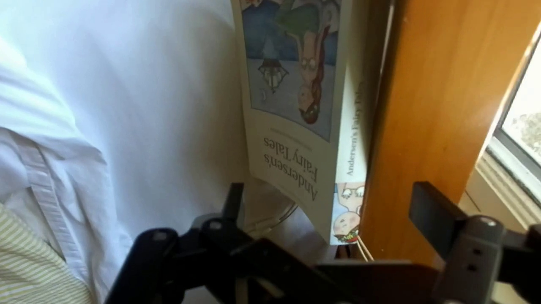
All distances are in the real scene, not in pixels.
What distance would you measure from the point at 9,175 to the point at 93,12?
0.186 meters

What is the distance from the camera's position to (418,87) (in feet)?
0.508

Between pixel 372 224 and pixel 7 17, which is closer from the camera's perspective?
pixel 372 224

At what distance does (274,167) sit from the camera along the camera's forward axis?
0.271 meters

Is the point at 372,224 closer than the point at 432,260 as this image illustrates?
Yes

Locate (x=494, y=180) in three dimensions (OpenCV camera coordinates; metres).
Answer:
(0.246, 0.030, 0.344)

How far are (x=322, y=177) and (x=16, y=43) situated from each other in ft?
0.853

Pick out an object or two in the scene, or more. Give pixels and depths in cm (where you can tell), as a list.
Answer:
- thin pale cord (371, 259)
- wooden bed rail (427, 126): 16.9 cm

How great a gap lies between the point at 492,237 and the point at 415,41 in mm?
89

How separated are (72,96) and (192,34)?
12.0 cm

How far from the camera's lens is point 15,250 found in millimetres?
352

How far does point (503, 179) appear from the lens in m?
0.342

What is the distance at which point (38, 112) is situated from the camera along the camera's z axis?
260mm

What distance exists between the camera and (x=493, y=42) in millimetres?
141

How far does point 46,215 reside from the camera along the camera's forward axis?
35.1cm

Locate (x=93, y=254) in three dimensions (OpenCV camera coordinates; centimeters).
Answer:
(-22.6, 12.7, 39.1)

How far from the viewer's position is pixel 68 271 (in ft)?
1.359

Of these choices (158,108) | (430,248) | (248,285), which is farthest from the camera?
(158,108)
